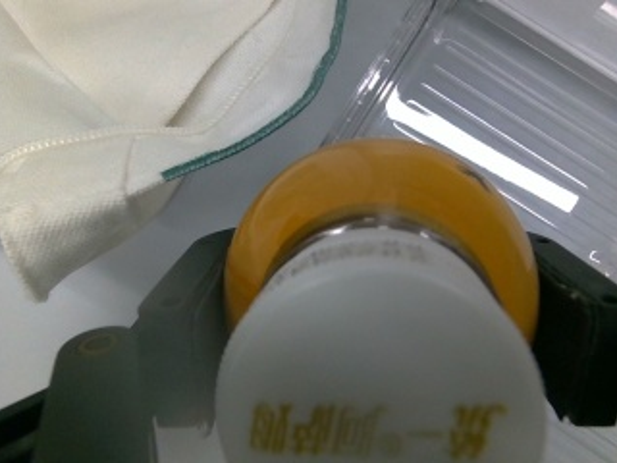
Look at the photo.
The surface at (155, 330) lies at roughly 2.8 inches from the camera.
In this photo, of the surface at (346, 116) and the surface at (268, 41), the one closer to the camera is the surface at (268, 41).
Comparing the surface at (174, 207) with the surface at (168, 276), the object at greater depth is the surface at (174, 207).
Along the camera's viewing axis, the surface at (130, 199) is 3.7 inches out.
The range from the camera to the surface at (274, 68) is 4.4 inches.
